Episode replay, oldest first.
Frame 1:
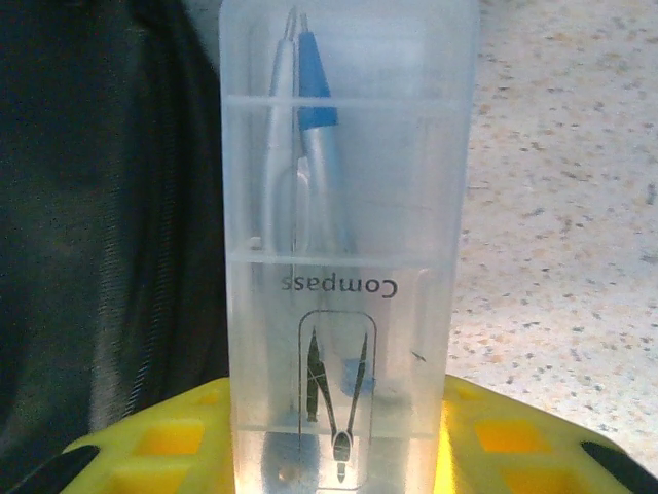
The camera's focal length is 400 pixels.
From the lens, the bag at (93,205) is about 156 mm away.
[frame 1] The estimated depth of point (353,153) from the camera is 66 mm.
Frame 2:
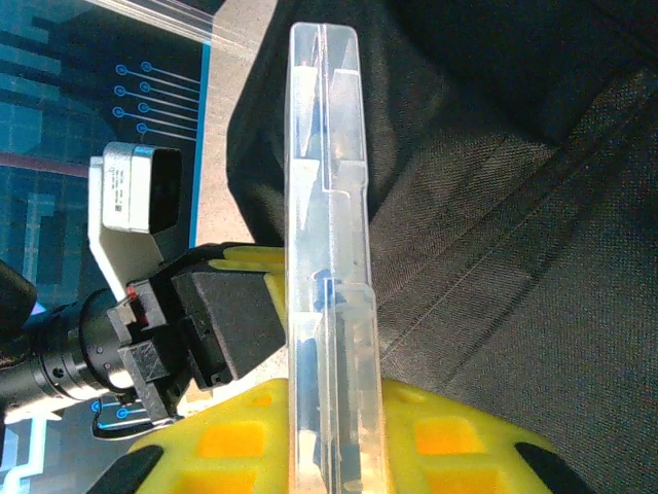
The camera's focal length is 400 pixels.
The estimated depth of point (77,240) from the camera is 662 mm.
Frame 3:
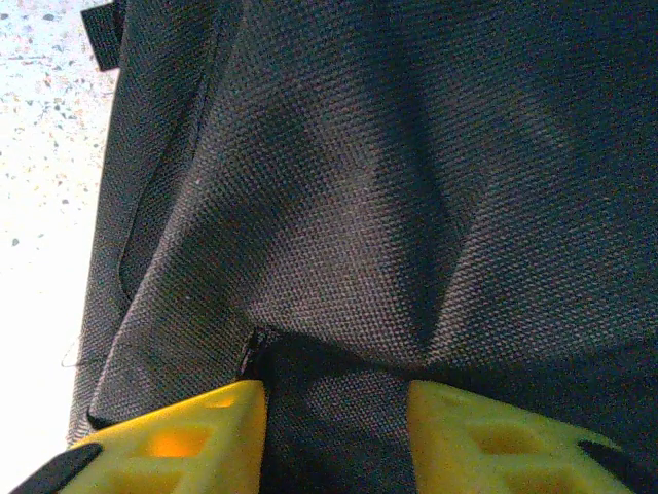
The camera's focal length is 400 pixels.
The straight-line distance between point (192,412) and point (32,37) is 184 mm.
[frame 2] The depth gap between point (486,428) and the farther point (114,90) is 623 mm.
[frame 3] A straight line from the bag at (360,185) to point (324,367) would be 44 mm long.
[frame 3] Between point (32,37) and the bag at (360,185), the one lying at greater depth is point (32,37).
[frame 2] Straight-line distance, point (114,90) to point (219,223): 321 mm.
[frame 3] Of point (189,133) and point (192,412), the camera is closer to point (192,412).
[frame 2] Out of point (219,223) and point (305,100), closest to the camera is point (305,100).
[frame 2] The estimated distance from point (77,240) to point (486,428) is 746 mm.
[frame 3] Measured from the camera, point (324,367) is 95 mm away.
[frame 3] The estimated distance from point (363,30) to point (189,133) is 59 mm.
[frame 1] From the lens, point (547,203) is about 165 mm away.
